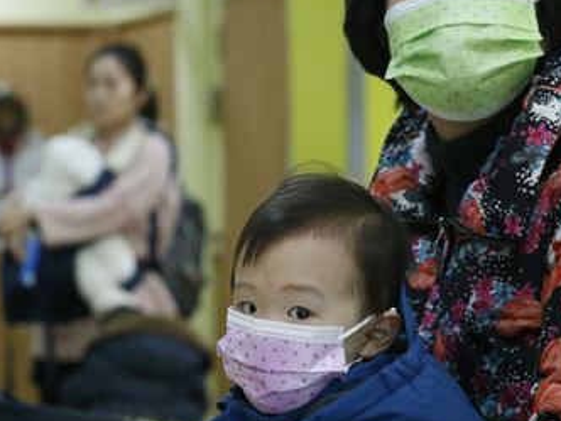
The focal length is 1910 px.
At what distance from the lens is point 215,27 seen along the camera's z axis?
428 inches

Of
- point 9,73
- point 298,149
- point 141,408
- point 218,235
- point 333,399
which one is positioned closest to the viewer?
point 333,399

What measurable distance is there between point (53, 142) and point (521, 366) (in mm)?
5139

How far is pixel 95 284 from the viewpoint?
22.5ft

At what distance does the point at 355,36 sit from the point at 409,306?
520 millimetres

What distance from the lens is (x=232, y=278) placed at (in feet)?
7.88

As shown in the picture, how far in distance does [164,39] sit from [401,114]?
9401 millimetres

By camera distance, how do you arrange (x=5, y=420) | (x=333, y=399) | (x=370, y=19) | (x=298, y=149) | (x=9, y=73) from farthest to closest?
(x=9, y=73) > (x=298, y=149) > (x=5, y=420) > (x=370, y=19) > (x=333, y=399)

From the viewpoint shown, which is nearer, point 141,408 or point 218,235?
point 141,408

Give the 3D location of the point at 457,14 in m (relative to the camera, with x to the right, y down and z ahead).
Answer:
(0.22, -0.25, 2.43)

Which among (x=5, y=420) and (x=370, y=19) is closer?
(x=370, y=19)

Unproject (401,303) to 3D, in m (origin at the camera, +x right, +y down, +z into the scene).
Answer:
(0.15, 0.11, 2.30)

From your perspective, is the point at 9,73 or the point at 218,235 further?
the point at 9,73

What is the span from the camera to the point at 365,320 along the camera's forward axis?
7.45 feet

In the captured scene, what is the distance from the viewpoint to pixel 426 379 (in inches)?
86.6

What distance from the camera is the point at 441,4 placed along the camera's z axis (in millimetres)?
2447

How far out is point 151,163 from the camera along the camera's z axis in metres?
7.00

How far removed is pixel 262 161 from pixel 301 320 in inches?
292

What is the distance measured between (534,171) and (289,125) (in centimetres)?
653

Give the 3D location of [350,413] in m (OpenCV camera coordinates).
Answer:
(0.08, 0.23, 2.15)

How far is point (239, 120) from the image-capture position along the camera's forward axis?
1012 centimetres

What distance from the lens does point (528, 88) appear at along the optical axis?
2468mm

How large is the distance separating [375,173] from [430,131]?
13 cm
